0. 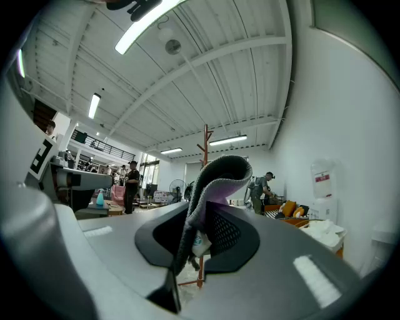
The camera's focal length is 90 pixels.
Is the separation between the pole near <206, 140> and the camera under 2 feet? nope
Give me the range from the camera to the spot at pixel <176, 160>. The depth is 17.2 feet.
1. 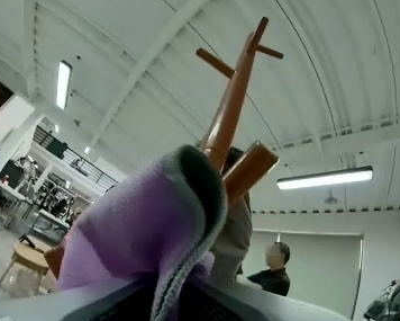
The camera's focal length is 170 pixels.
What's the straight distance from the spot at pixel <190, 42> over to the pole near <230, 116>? About 5.7 feet.
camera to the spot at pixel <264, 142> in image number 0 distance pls The depth is 11.4 feet.
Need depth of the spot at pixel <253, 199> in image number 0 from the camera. Looks like 7.4 feet.
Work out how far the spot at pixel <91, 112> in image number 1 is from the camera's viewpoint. Maybe 9.5 feet.
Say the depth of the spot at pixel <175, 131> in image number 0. 10.2 feet.
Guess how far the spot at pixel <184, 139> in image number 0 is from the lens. It's roughly 11.0 feet from the lens.
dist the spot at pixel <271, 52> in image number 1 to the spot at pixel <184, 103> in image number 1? roughly 6.1 feet
